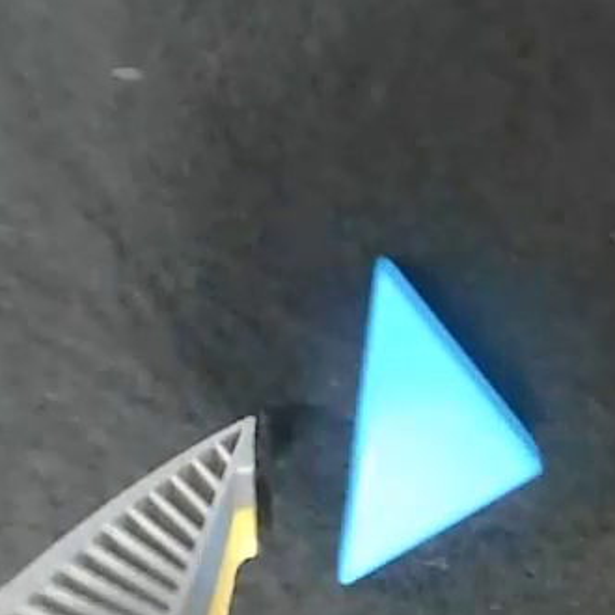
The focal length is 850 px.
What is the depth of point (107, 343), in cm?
11.5
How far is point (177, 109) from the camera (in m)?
0.103
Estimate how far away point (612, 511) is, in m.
0.121
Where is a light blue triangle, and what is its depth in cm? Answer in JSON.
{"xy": [427, 420], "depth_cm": 11.1}
